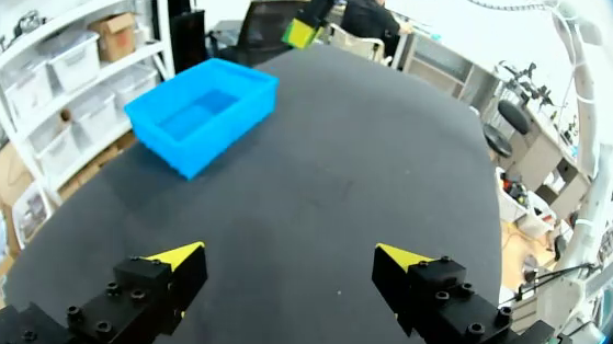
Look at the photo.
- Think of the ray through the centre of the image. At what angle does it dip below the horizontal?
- 48 degrees
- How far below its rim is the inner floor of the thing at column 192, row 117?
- 68 mm
